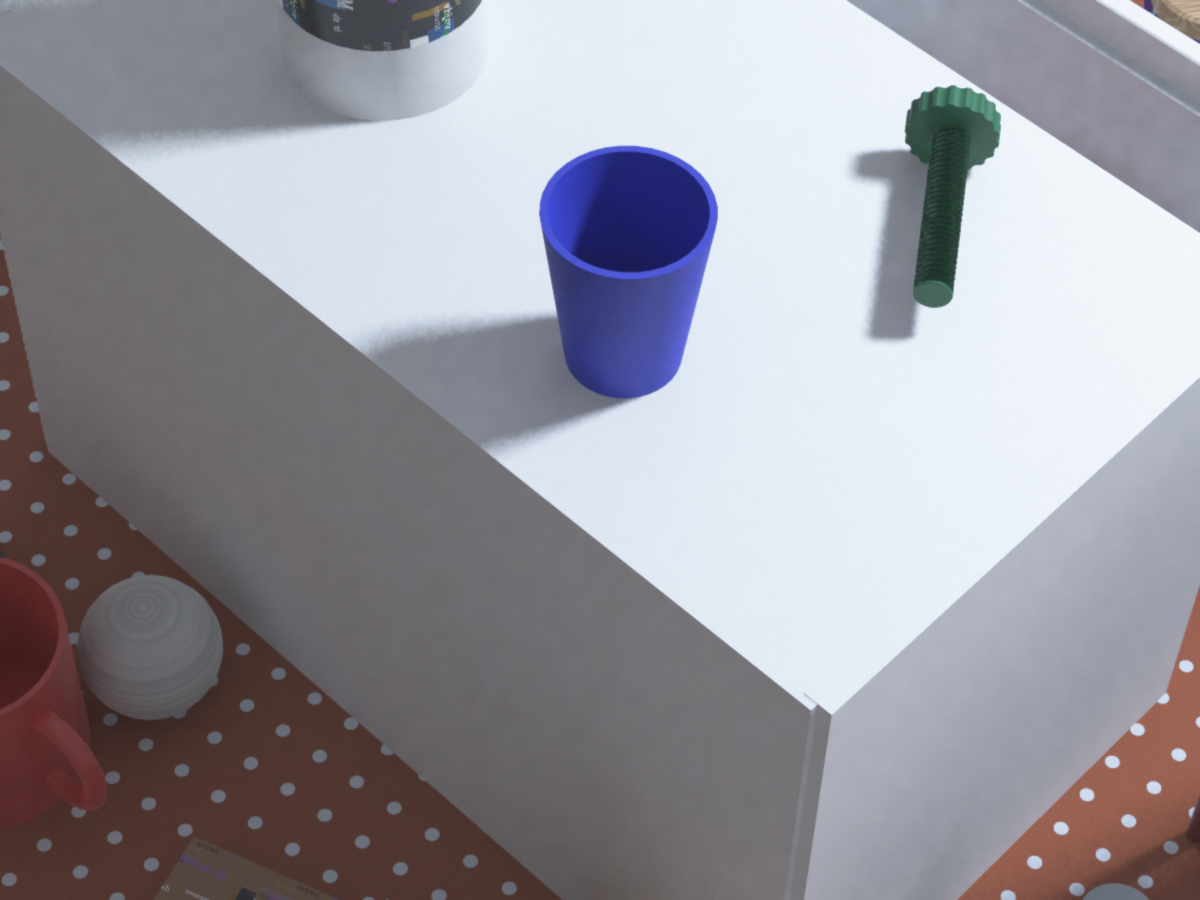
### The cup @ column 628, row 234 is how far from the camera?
111.8 cm

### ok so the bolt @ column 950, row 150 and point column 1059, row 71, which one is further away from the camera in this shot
point column 1059, row 71

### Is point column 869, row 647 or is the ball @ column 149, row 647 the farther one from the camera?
the ball @ column 149, row 647

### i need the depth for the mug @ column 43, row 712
128.3 cm

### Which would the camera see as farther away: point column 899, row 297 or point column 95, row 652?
point column 95, row 652

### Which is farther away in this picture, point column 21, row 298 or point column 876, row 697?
point column 21, row 298

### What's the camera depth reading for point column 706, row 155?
119.9 cm

